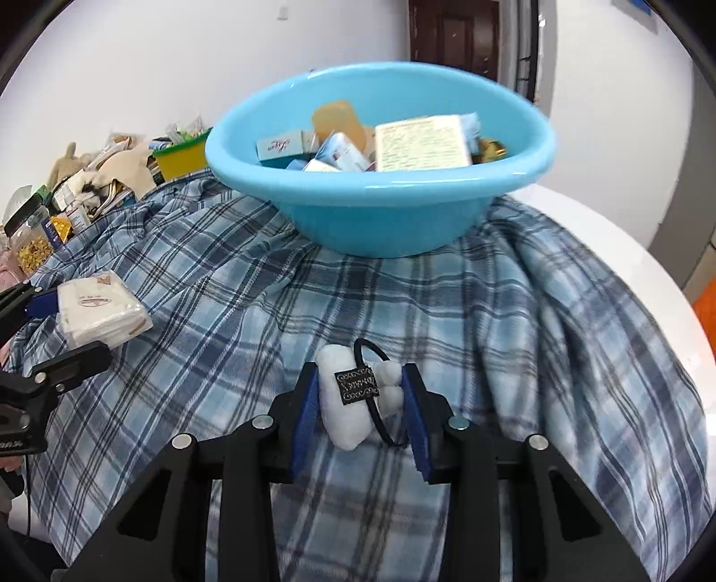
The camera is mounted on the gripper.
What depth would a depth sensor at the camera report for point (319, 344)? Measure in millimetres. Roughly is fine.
179 mm

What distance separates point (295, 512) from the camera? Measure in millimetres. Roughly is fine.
109 mm

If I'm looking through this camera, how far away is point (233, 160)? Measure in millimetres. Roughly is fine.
149 mm

